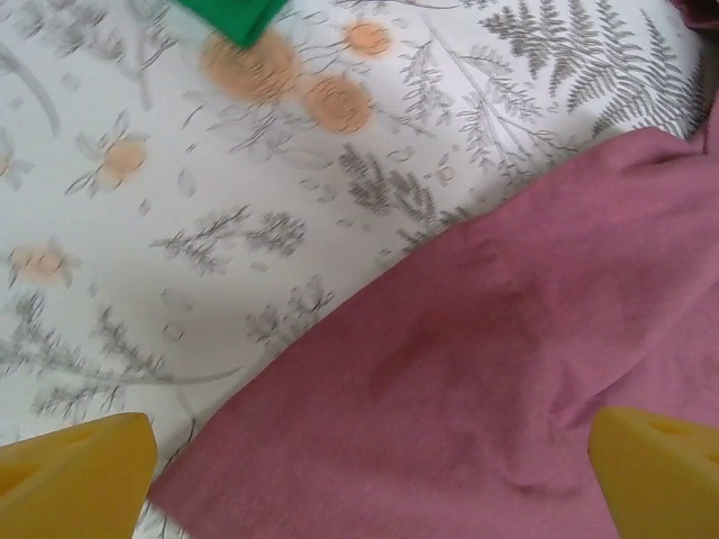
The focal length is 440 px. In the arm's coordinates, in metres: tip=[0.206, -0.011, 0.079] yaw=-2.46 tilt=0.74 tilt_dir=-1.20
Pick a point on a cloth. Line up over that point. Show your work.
Cloth: pixel (428, 414)
Where the gripper would land: (318, 410)
Offset right in the image ~ 0.042 m
Offset up in the image ~ -0.003 m
Image right, in the arm's axes = (cos(yaw), sin(yaw)) = (cos(-2.46), sin(-2.46)) = (-0.777, -0.630)
Image up, in the arm's axes = (-sin(yaw), cos(yaw)) = (0.630, -0.777)
Move = offset right * image right + offset up * image up = 0.042 * (-0.777, -0.630) + (-0.003) * (0.630, -0.777) = (-0.035, -0.024) m
New position = tip + move = (0.206, -0.011) + (-0.035, -0.024) = (0.171, -0.035) m
Distance to move = sqrt((-0.035)**2 + (-0.024)**2) = 0.042 m
Lined up before moving (within 0.02 m)? 0.042 >= 0.02, so no
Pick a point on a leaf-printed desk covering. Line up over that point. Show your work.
Leaf-printed desk covering: pixel (203, 191)
Where the gripper would land: (318, 410)
Offset right in the image ~ -0.046 m
Offset up in the image ~ 0.081 m
Image right, in the arm's axes = (cos(yaw), sin(yaw)) = (cos(-2.46), sin(-2.46)) = (-0.777, -0.630)
Image up, in the arm's axes = (-sin(yaw), cos(yaw)) = (0.630, -0.777)
Move = offset right * image right + offset up * image up = -0.046 * (-0.777, -0.630) + 0.081 * (0.630, -0.777) = (0.087, -0.034) m
New position = tip + move = (0.206, -0.011) + (0.087, -0.034) = (0.293, -0.045) m
Distance to move = sqrt(0.087**2 + (-0.034)**2) = 0.093 m
Lined up before moving (within 0.02 m)? 0.093 >= 0.02, so no
